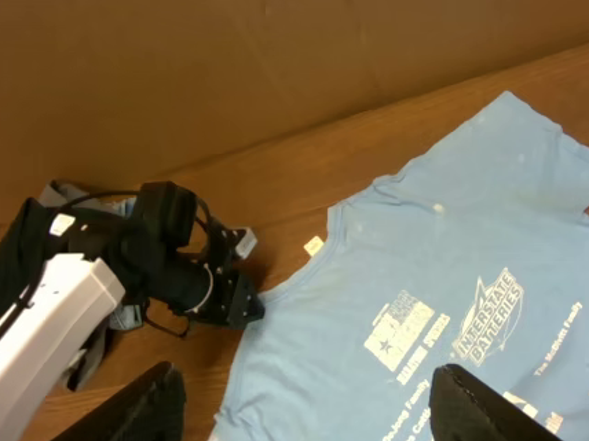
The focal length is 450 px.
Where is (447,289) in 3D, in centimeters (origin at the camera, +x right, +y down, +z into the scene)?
(19.5, 8.7, 56.0)

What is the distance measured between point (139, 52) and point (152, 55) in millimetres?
16

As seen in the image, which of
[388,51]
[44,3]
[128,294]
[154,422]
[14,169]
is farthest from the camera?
[14,169]

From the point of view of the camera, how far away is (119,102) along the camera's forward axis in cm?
67.0

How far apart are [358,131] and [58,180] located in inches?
21.64

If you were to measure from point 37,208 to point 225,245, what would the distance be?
345 mm

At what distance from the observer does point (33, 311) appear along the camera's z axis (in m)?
0.362

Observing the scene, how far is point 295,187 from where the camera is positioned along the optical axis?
72.4cm

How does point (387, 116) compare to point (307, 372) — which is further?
point (387, 116)

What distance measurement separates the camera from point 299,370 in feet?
1.919

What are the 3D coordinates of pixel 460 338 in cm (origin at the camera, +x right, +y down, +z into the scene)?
(19.9, 14.2, 52.8)

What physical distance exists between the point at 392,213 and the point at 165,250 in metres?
0.324

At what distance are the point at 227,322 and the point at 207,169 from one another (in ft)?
1.175

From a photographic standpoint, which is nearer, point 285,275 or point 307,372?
point 307,372

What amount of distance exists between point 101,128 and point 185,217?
0.309m

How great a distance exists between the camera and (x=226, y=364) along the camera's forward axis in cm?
62.8

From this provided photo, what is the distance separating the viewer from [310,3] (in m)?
0.563

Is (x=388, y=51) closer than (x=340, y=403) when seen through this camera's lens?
No

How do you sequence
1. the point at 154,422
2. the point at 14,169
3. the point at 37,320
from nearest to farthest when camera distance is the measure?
the point at 154,422 → the point at 37,320 → the point at 14,169

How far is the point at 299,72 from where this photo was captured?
0.661m

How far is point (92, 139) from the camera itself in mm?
739

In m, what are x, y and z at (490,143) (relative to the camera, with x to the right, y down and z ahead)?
(0.280, -0.110, 0.629)

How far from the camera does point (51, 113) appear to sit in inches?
26.58
